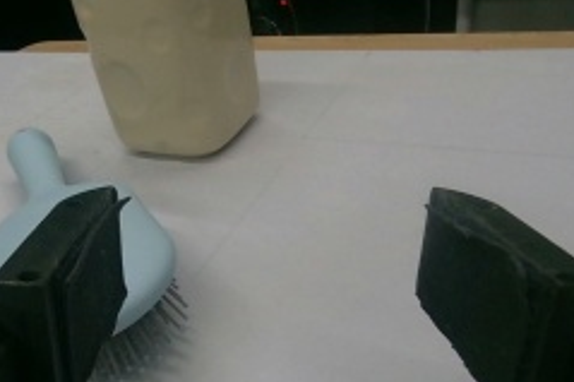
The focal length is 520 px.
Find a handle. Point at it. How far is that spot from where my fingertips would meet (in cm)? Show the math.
Where the fingertips would meet: at (270, 241), depth ≈ 11.2 cm
Handle: at (34, 157), depth ≈ 29.9 cm
Ahead = object depth − fingertip depth = 29.9 − 11.2 = 18.7 cm
Right of the fingertips ≈ -12.0 cm
Down from the fingertips ≈ -3.7 cm
Total distance = √(ahead² + right² + down²) = √(18.7² + (-12.0)² + (-3.7)²) = 22.5 cm
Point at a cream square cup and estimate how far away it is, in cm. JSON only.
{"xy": [162, 13], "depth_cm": 26.5}
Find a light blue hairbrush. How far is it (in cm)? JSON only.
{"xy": [147, 243], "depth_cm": 18.6}
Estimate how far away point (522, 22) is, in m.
1.433
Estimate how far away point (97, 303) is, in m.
0.087
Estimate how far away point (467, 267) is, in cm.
8.6
